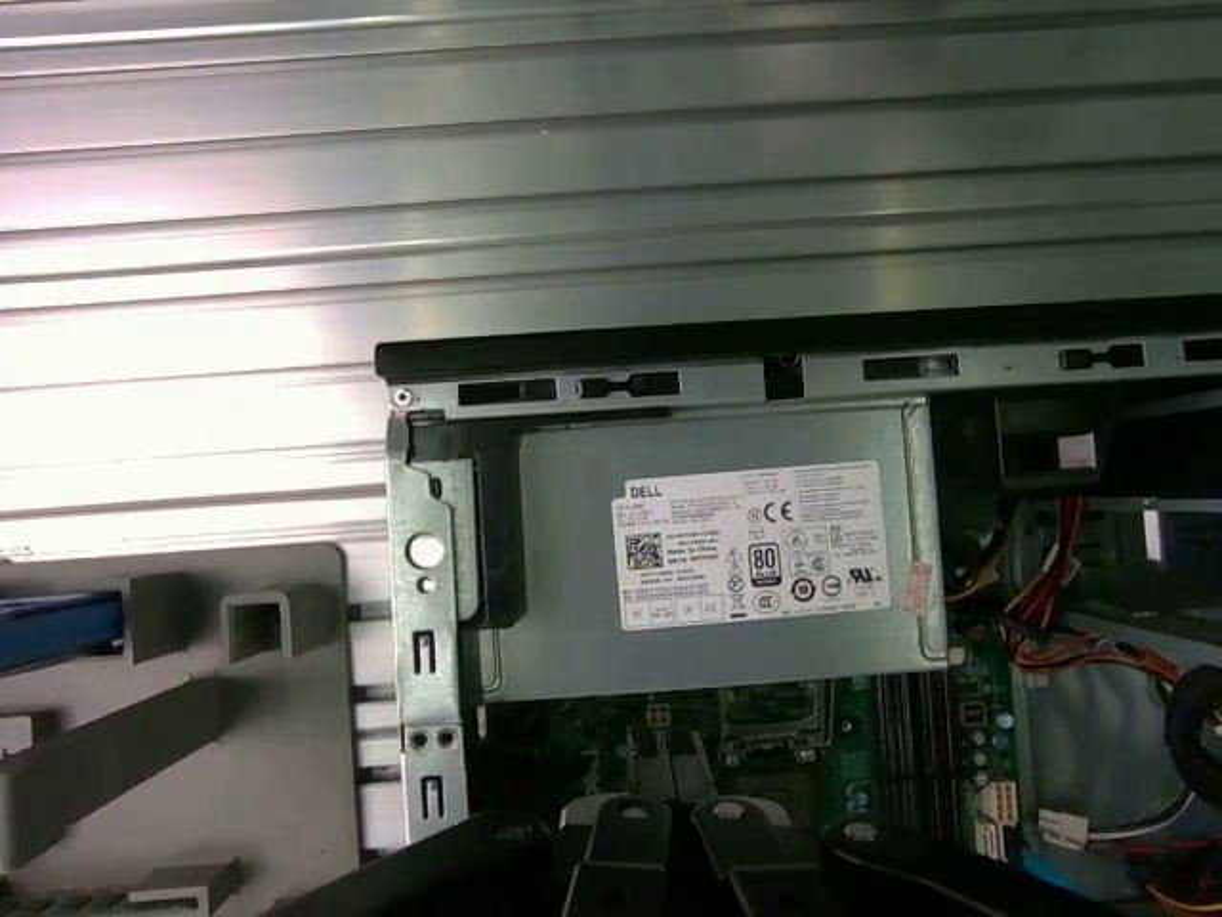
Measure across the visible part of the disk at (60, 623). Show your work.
True span ≈ 2.6 cm
Opposite edges: (58, 596), (63, 660)
Span in pixels = sqrt((63 - 58)^2 + (660 - 596)^2) = 64 px
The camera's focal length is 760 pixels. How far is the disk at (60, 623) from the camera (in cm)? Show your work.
Distance = focal length * true span / span in pixels = 760 * 2.6 / 64 = 30.9 cm
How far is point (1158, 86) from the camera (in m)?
0.389
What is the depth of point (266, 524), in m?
0.372
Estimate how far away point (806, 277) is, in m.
0.382
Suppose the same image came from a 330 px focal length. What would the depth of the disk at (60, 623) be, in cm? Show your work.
Distance = focal length * true span / span in pixels = 330 * 2.6 / 64 = 13.4 cm
